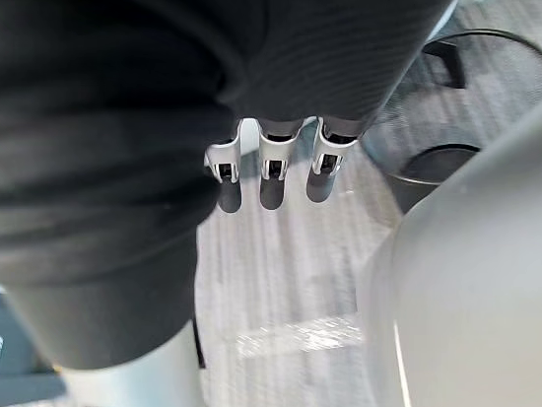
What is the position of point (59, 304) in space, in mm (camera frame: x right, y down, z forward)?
(-39, 19, 53)

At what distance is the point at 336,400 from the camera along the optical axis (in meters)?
0.539

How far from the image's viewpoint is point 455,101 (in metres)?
0.624

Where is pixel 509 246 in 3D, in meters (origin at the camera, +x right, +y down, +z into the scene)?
(0.143, 0.026, 0.182)

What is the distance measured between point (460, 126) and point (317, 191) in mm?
585

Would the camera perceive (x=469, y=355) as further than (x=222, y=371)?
No

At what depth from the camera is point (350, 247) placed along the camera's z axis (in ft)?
2.051

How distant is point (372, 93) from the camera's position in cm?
7.3

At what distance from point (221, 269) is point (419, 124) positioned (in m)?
0.565

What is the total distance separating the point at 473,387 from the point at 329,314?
441 millimetres

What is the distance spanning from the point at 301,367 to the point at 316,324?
9.1 cm

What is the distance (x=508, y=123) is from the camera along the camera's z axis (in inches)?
22.25

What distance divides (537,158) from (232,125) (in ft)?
0.699

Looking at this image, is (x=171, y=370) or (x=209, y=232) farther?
(x=209, y=232)

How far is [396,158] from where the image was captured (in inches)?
25.12

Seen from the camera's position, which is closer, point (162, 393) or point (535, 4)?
point (162, 393)

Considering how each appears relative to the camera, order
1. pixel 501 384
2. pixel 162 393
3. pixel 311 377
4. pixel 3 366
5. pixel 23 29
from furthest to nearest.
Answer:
pixel 3 366, pixel 311 377, pixel 501 384, pixel 162 393, pixel 23 29

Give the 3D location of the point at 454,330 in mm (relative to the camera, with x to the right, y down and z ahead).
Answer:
(117, 81, 189)

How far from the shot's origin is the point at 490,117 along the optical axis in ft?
1.910

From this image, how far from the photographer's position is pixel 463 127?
59.9 centimetres

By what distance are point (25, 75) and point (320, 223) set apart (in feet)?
2.148

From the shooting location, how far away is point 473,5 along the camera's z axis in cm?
67.3

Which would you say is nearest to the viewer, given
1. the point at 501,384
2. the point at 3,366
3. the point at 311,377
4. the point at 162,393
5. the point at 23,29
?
the point at 23,29
